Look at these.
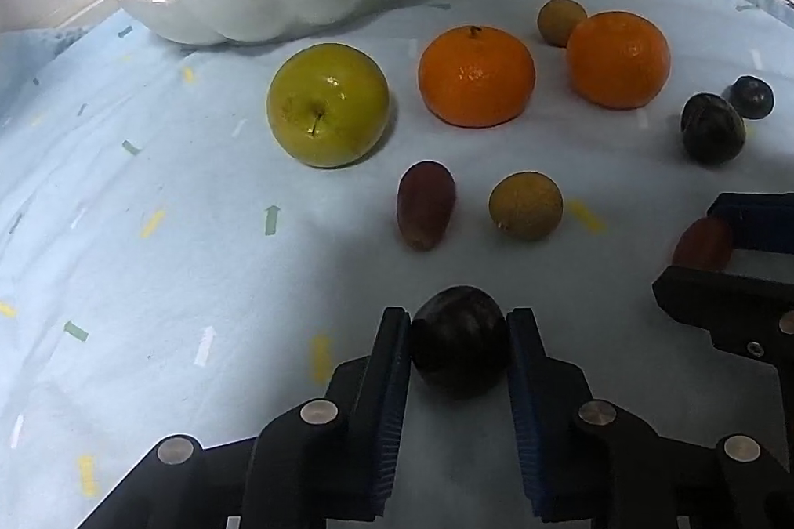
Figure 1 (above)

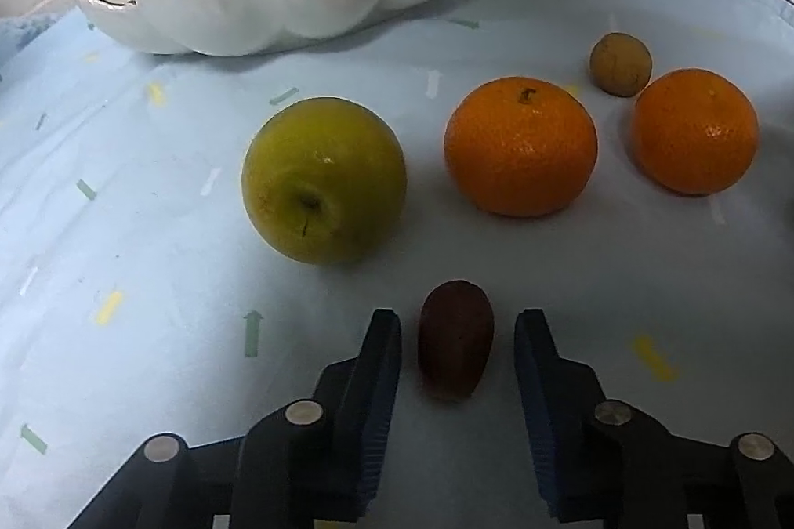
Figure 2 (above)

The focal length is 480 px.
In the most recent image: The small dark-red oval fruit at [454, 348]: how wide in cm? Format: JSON {"result_cm": 1.9}
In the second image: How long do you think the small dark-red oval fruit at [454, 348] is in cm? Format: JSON {"result_cm": 3.1}
